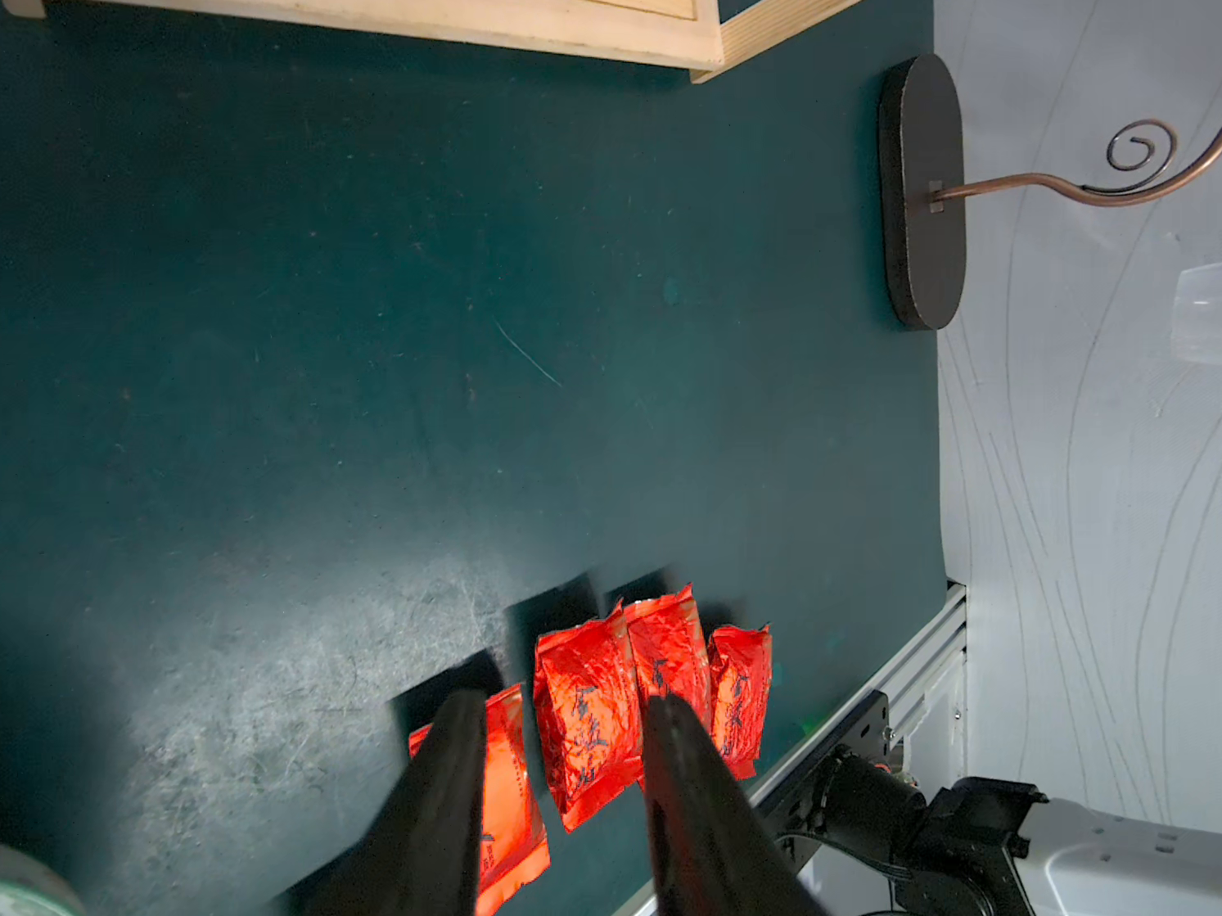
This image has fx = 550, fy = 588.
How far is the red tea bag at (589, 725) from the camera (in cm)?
27.3
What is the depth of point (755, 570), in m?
0.38
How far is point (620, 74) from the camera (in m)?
0.29
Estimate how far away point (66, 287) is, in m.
0.17
